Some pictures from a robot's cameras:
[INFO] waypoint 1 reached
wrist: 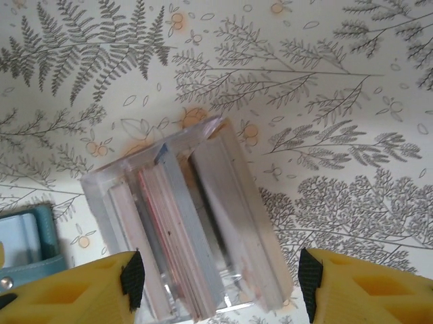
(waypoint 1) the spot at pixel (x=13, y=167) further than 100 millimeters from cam Yes.
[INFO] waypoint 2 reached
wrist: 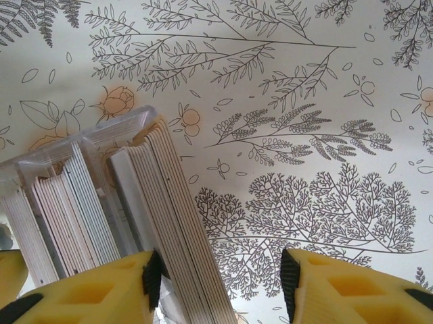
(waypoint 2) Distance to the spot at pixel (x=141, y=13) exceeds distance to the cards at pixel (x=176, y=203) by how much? Roughly 61 millimeters.
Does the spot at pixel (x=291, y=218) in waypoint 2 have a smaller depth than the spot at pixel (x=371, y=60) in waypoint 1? Yes.
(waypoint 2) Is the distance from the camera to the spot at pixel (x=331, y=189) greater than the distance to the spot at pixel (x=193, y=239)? Yes.
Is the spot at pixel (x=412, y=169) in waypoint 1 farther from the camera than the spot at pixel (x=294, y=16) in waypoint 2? Yes.
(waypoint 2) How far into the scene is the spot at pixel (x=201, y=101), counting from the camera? Roughly 159 millimeters.
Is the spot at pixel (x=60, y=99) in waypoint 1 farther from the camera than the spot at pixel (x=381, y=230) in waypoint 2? Yes.
